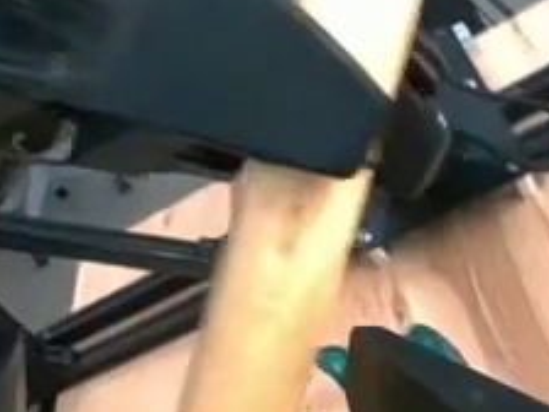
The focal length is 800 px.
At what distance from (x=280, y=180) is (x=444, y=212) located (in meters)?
0.484

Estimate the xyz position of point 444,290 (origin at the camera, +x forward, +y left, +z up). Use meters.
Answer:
(0.537, -0.106, -0.055)

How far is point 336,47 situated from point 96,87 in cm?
3.6

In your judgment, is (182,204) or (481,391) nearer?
(481,391)

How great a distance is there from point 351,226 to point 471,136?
17.98 inches

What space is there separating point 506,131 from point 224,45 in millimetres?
484

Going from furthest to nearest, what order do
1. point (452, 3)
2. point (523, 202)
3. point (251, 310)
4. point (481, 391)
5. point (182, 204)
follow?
point (452, 3)
point (182, 204)
point (523, 202)
point (251, 310)
point (481, 391)

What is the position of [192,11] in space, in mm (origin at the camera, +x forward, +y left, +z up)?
(114, 12, 28)

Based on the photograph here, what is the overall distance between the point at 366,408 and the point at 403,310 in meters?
0.449

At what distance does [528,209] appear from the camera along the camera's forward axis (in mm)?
550

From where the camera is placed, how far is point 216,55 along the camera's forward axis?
0.372 ft

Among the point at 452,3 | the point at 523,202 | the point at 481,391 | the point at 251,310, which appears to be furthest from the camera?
the point at 452,3

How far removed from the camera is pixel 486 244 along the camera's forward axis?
1.794 feet

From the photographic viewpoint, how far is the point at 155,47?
115 mm

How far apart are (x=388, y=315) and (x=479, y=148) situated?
0.410 feet

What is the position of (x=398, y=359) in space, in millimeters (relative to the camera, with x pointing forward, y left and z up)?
(96, -14, -18)

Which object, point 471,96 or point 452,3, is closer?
point 471,96

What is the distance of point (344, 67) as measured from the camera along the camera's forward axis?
0.110 meters

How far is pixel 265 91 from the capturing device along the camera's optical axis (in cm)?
11.2

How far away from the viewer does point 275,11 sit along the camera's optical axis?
0.364 ft

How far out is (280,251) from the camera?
112mm

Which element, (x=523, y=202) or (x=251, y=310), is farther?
(x=523, y=202)

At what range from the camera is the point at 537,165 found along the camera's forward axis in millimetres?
561
